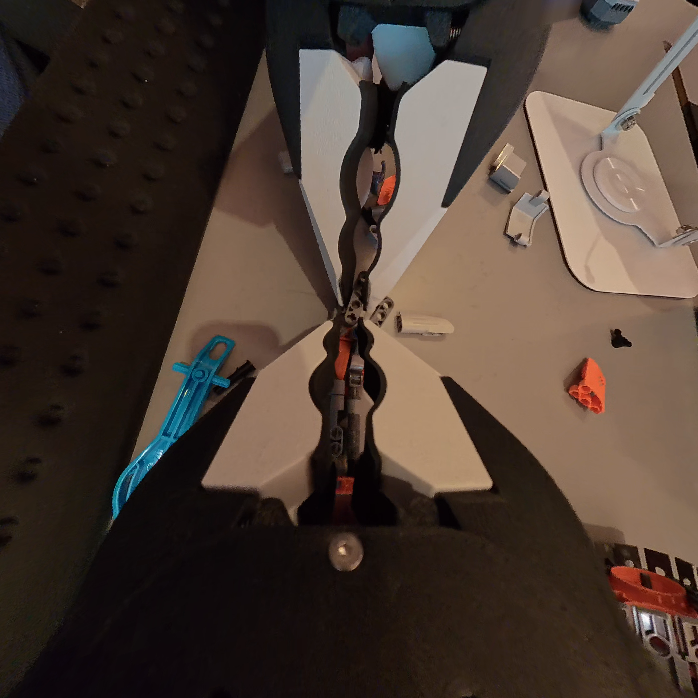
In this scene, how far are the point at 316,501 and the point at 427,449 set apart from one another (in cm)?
10.6

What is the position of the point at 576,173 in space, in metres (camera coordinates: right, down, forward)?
(0.222, -0.171, 0.286)

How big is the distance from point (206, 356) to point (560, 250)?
29.5cm

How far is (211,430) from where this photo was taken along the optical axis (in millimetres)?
75

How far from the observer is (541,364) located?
0.220 metres

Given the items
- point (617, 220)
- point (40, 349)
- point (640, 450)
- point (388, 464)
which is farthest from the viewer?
point (617, 220)

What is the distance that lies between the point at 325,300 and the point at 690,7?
2.773 ft

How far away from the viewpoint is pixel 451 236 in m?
0.230

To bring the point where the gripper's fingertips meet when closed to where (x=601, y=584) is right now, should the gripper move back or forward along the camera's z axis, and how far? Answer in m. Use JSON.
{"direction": "back", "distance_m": 0.103}

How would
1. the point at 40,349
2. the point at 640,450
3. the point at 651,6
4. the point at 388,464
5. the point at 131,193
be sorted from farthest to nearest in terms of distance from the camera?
the point at 651,6
the point at 640,450
the point at 131,193
the point at 40,349
the point at 388,464

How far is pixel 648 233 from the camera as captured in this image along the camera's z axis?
0.283 meters

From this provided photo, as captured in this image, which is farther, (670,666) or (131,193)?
(131,193)

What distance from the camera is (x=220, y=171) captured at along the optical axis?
0.620ft

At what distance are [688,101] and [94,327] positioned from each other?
2.329 feet

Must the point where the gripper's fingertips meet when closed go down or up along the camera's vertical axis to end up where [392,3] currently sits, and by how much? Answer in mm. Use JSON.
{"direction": "up", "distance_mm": 87}

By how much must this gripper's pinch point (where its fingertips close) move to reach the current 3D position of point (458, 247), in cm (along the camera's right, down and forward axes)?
(8.6, -6.5, 7.7)

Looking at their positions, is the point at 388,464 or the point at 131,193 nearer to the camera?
the point at 388,464

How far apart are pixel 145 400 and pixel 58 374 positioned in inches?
1.36

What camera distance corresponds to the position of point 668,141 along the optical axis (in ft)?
1.156

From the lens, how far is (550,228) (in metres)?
0.261

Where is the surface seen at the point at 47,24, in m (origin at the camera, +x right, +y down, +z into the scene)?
(-0.348, -0.374, 0.338)

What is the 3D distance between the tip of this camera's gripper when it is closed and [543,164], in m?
0.273

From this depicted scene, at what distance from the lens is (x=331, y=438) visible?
156mm

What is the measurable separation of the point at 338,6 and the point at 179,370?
0.156 metres

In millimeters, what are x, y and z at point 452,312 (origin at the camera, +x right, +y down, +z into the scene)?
(75, -26, 212)

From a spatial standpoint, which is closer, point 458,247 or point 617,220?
point 458,247

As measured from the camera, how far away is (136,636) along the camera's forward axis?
4.0 centimetres
